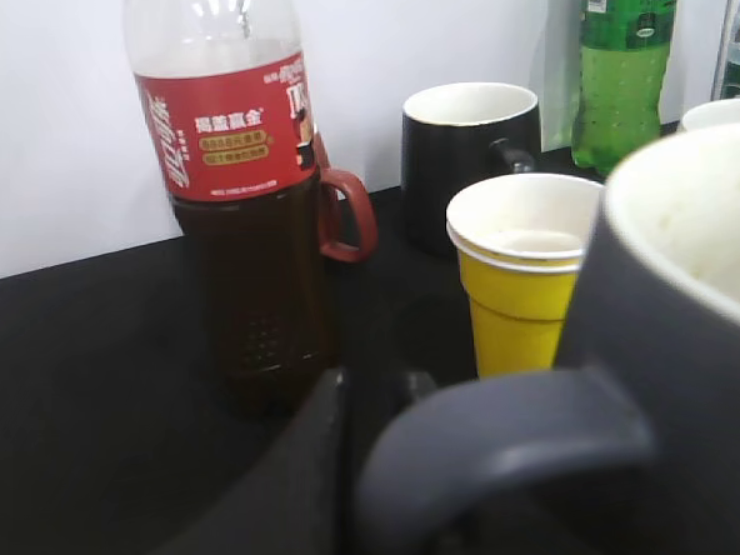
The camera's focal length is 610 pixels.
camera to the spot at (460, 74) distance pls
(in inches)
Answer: 18.1 inches
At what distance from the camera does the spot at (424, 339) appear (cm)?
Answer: 31.5 centimetres
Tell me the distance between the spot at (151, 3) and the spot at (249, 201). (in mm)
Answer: 72 millimetres
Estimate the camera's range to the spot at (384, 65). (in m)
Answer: 0.436 metres
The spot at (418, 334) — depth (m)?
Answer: 0.319 metres
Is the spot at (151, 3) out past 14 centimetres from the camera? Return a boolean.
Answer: true
